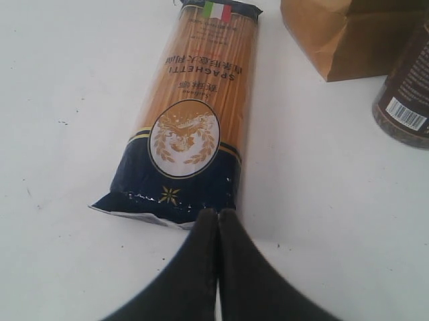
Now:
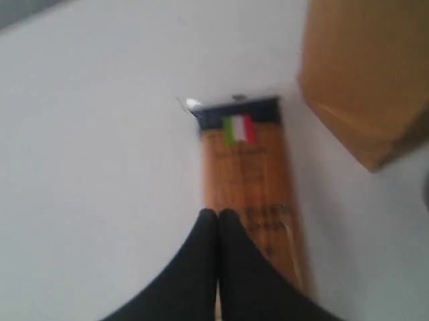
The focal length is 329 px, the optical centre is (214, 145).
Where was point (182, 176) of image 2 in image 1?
[150, 42]
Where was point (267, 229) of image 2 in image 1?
[216, 75]
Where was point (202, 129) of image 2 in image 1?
[185, 5]
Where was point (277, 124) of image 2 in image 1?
[254, 22]
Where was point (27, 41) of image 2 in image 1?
out of view
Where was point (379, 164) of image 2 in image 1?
[335, 59]
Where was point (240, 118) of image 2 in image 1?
[221, 5]
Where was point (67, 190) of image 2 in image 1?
[35, 23]
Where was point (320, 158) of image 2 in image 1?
[283, 62]
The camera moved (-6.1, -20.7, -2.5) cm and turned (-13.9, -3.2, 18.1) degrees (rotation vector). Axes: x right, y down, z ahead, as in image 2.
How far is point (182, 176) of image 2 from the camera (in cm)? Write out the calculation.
In image 1: (150, 42)
Lens distortion: small
Without the rotation = (150, 42) rotated by (13.9, 3.2, -18.1) degrees = (118, -26)
Shift in y = -26 - 176 = -202 px
Pixels from centre = -26 - 145 = -171 px
Depth = (focal length * move down - pixels from centre * move ahead) / shift = (329 * (-20.7) - (-171) * (-2.5)) / (-202) = (-6810.3 - 427.5) / (-202) = -7237.8 / (-202) = 35.8 cm
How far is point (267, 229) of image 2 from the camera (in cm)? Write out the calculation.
In image 1: (216, 75)
Lens distortion: small
Without the rotation = (216, 75) rotated by (13.9, 3.2, -18.1) degrees = (198, -13)
Shift in y = -13 - 229 = -242 px
Pixels from centre = -13 - 145 = -158 px
Depth = (focal length * move down - pixels from centre * move ahead) / shift = (329 * (-20.7) - (-158) * (-2.5)) / (-242) = (-6810.3 - 395) / (-242) = -7205.3 / (-242) = 29.8 cm
